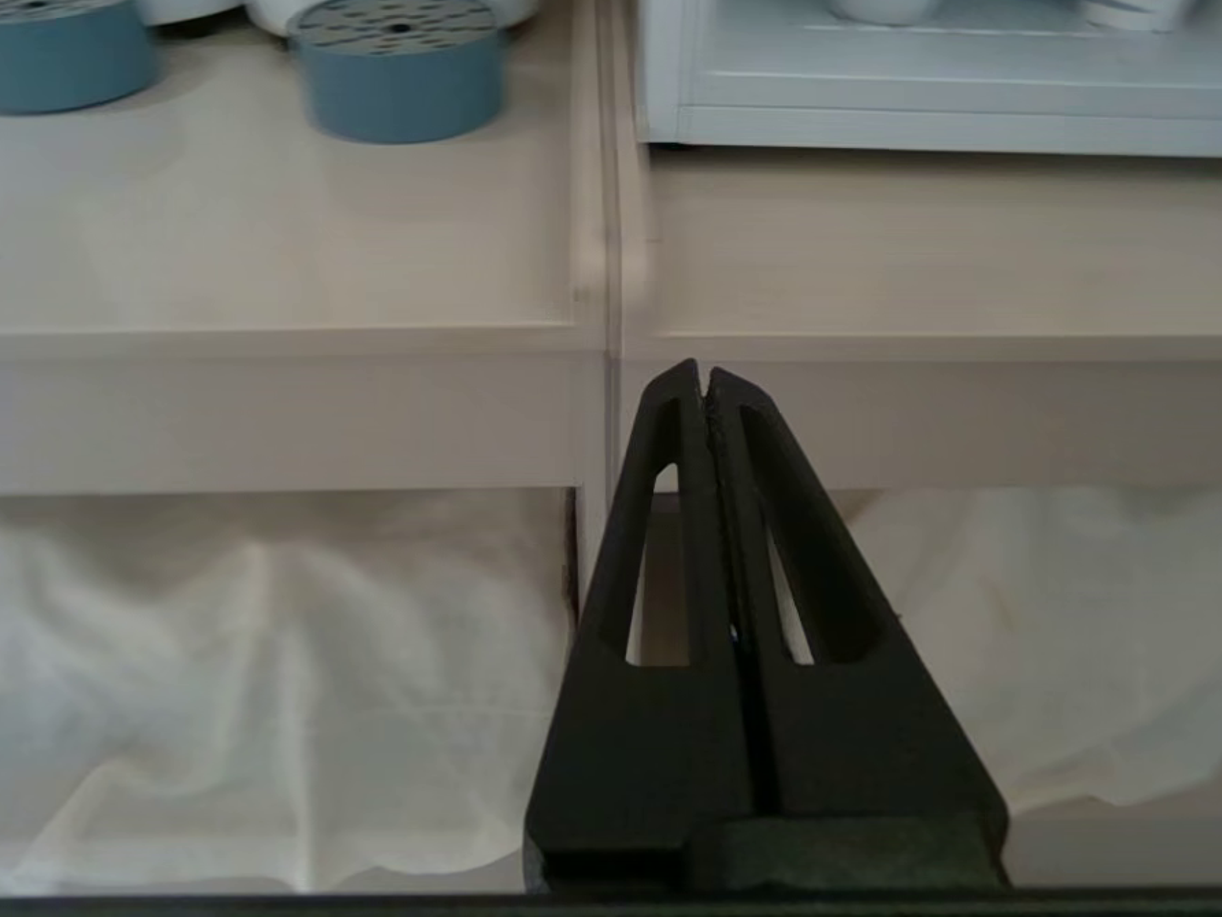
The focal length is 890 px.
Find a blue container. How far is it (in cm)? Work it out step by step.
Pixel: (397, 48)
Opposite edges: (303, 78), (503, 53)
Apparent size = sqrt((503 - 303)^2 + (78 - 53)^2) = 202 px
Actual size ≈ 11.0 cm
Distance = focal length * actual size / apparent size = 890 * 11.0 / 202 = 48.5 cm
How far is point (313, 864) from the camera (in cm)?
67.4
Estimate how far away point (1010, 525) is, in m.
0.61
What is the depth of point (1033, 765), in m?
0.70
